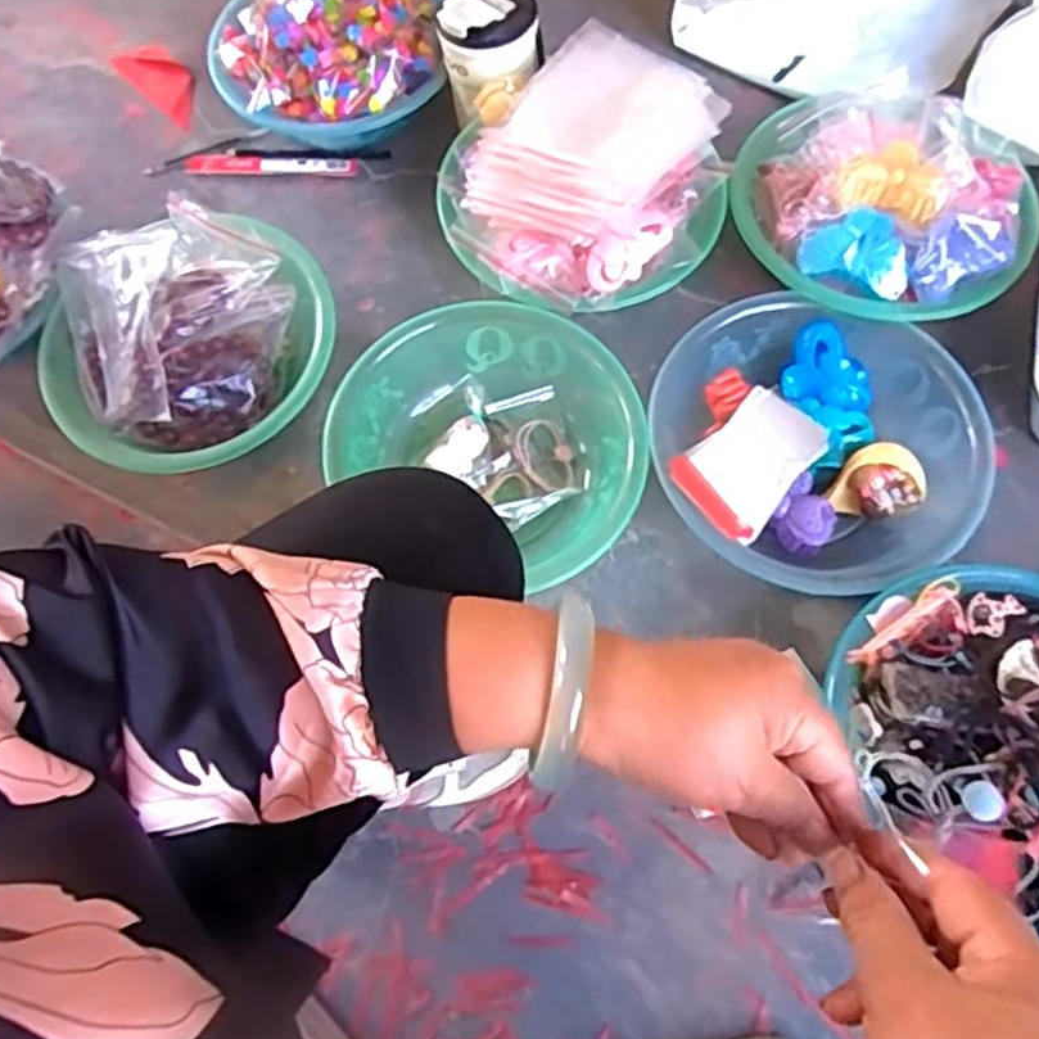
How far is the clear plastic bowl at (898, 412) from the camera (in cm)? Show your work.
Edge pixels: (649, 440), (995, 440)
True span ≈ 26.3 cm
Span in pixels = 995 - 649 = 346 px
Focal length ≈ 860 px
Distance = focal length × true span / span in pixels = 860 × 26.3 / 346 = 65.4 cm
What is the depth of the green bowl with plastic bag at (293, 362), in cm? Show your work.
Edge pixels: (39, 344), (335, 344)
True span ≈ 24.7 cm
Span in pixels = 335 - 39 = 296 px
Distance = focal length × true span / span in pixels = 860 × 24.7 / 296 = 71.8 cm
